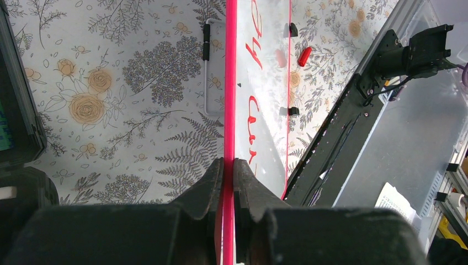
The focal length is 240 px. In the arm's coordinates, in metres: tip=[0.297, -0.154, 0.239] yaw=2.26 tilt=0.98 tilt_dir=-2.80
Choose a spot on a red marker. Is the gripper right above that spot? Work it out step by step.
Red marker: at (304, 56)
Where the gripper would land: (165, 150)
Offset right in the image ≈ 0.263 m
Offset up in the image ≈ 0.180 m
Image right, in the arm's axes = (cos(yaw), sin(yaw)) = (cos(2.26), sin(2.26)) = (-0.636, 0.772)
Image up, in the arm's axes = (-sin(yaw), cos(yaw)) = (-0.772, -0.636)
Move = offset right × image right + offset up × image up = 0.263 × (-0.636, 0.772) + 0.180 × (-0.772, -0.636) = (-0.306, 0.089) m
New position = tip + move = (0.297, -0.154) + (-0.306, 0.089) = (-0.009, -0.065) m
Length of the move = √((-0.306)² + 0.089²) = 0.319 m
Lined up (within 0.02 m)? 0.319 ≥ 0.02, so no
